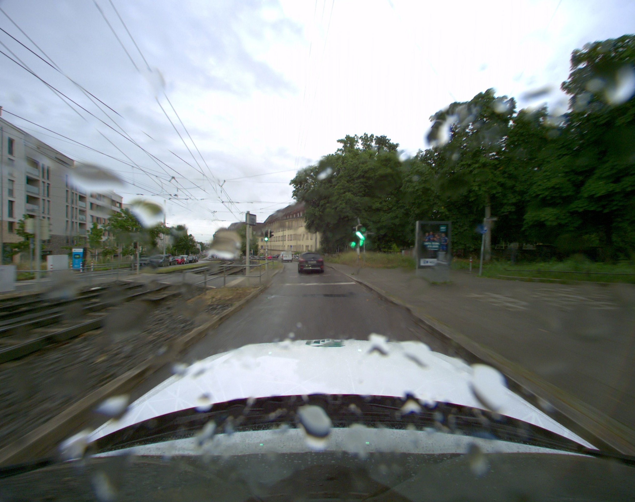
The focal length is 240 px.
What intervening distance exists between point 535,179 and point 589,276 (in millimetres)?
12044

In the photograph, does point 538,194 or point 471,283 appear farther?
point 538,194

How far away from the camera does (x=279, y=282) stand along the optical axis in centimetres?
1170

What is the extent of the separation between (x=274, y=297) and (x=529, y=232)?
65.0 ft

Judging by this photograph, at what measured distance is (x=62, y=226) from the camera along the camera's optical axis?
44511 millimetres

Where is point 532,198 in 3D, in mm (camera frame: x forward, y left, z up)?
(17914, -15907, 3806)

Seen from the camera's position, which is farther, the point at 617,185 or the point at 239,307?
the point at 617,185

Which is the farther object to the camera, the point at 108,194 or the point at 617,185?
the point at 108,194

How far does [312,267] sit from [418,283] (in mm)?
7597

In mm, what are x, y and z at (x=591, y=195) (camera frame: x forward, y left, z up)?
(15034, -17078, 3374)

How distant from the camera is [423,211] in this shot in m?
24.5

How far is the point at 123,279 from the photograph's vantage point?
14.8 m

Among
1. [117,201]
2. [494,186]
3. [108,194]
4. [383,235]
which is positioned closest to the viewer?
[494,186]

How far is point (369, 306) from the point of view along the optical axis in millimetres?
6489

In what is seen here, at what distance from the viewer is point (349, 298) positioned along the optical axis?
7.61 metres

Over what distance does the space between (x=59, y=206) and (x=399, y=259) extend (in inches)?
2361

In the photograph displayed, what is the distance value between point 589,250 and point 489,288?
3316 centimetres

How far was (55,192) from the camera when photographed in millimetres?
42456

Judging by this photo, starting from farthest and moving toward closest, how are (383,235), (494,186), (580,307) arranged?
(383,235) > (494,186) > (580,307)

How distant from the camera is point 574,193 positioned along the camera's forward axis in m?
15.9

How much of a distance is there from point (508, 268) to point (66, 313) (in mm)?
17131

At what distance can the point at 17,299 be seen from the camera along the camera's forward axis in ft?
27.3

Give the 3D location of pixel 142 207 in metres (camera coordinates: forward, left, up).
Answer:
(32.70, 24.70, 5.78)
